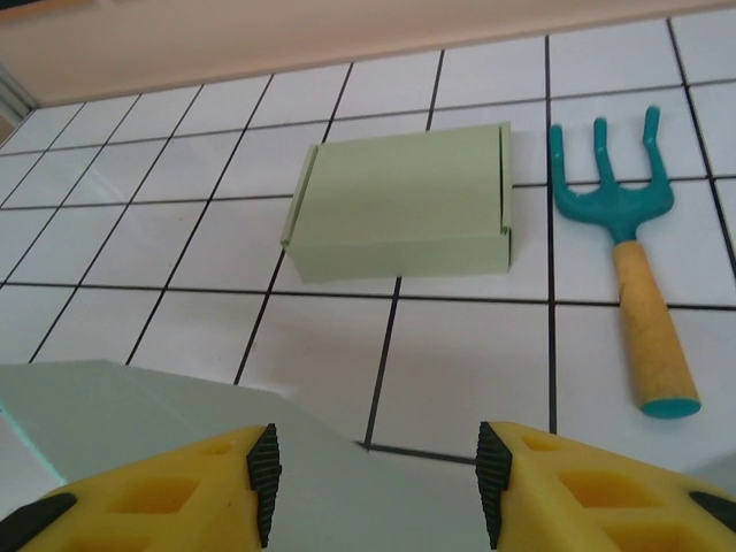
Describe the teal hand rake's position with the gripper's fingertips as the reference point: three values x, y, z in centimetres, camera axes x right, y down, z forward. (13.9, 1.6, 12.0)
